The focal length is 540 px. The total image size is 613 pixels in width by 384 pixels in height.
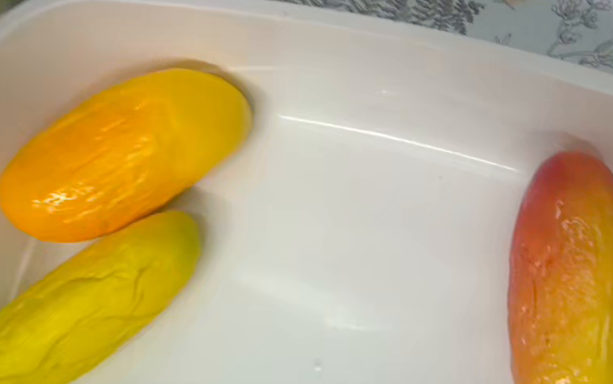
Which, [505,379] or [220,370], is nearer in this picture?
[505,379]

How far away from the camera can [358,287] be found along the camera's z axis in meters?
0.28

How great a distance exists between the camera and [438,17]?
297mm

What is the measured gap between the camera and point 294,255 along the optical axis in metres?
0.29

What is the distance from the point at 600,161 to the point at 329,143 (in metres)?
0.14

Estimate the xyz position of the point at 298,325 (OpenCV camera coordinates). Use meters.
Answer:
(-0.001, 0.064, 0.288)

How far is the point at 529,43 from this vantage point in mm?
282

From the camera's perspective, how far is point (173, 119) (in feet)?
0.89

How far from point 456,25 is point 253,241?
0.527 feet

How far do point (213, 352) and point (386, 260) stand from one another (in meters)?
0.10

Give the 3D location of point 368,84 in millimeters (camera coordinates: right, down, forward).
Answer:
(34, -52, 275)

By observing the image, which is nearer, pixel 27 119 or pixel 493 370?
pixel 493 370

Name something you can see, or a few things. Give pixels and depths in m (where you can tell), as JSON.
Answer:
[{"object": "white plastic tray", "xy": [381, 32]}, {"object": "glossy red-orange mango", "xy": [571, 295], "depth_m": 0.212}]

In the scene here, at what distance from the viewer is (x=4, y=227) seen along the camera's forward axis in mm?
298

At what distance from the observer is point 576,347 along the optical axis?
20.9 centimetres

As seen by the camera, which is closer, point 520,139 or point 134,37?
point 520,139

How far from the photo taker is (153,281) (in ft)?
0.91

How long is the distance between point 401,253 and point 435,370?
57 millimetres
